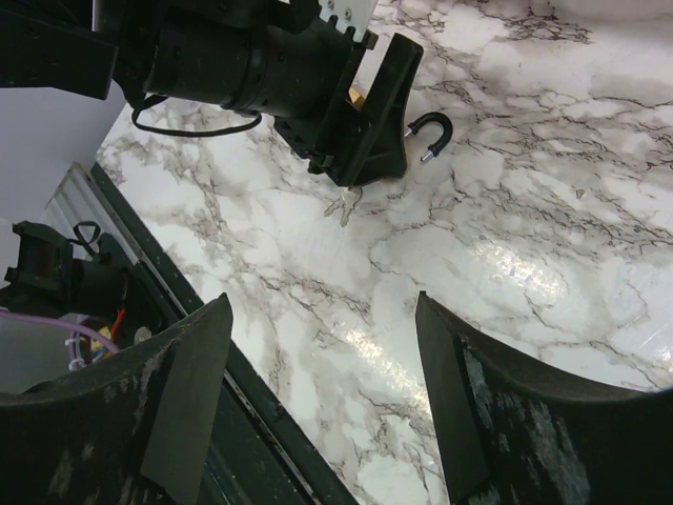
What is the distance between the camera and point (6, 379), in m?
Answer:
0.610 meters
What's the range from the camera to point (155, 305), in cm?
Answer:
47.1 centimeters
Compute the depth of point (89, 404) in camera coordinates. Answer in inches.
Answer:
2.6 inches
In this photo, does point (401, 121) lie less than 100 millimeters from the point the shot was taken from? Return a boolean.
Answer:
false
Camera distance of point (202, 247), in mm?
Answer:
462 millimeters
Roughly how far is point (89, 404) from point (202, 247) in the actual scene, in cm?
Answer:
41.4 centimeters
